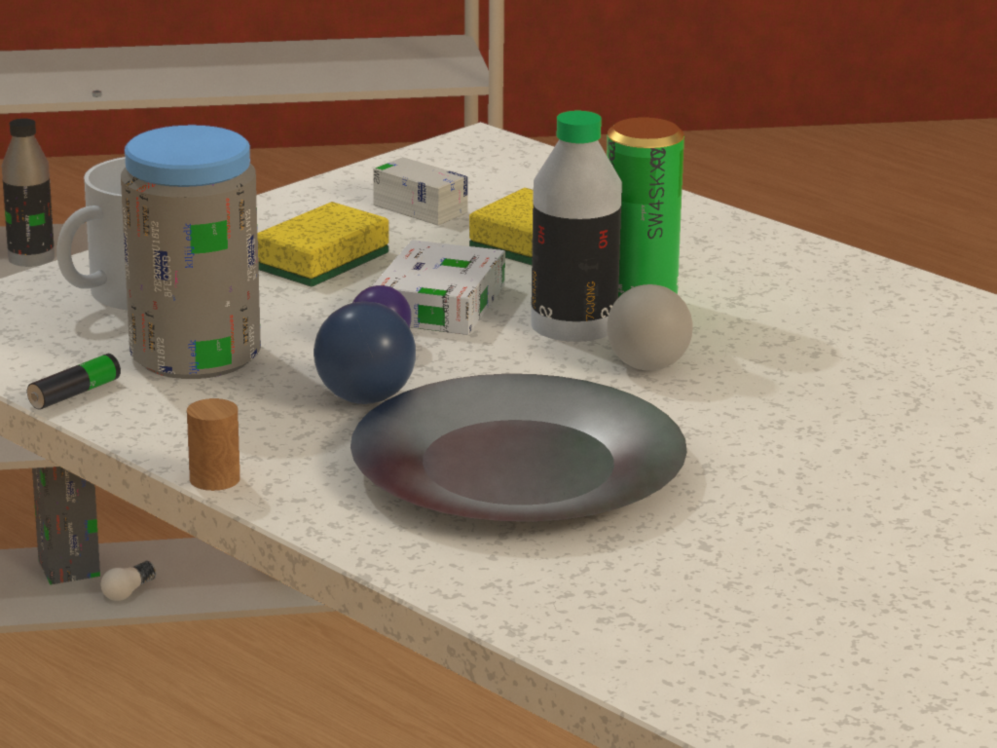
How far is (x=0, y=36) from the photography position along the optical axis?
15.580 feet

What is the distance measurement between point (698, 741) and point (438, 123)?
3.625 metres

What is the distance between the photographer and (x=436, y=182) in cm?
203.6

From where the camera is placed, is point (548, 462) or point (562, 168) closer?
point (548, 462)

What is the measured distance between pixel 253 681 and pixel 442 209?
4.222 ft

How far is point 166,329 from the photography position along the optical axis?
1762mm

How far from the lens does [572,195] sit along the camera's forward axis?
1800mm

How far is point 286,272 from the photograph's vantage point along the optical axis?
193.7cm

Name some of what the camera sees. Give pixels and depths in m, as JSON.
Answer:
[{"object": "box", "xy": [420, 191], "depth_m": 2.039}, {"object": "sponge", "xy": [322, 243], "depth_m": 1.929}]

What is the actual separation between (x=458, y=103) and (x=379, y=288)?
3.146m

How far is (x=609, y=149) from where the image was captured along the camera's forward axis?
6.039ft

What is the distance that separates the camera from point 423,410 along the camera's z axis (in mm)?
1712

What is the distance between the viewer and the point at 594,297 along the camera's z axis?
72.13 inches

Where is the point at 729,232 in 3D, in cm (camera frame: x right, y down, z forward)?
(17.6, -10.8, 203.3)

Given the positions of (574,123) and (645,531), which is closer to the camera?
(645,531)

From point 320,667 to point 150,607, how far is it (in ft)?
0.833

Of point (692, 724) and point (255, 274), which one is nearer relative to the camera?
point (692, 724)

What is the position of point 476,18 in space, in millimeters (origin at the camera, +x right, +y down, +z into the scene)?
(-27, -433, 3266)
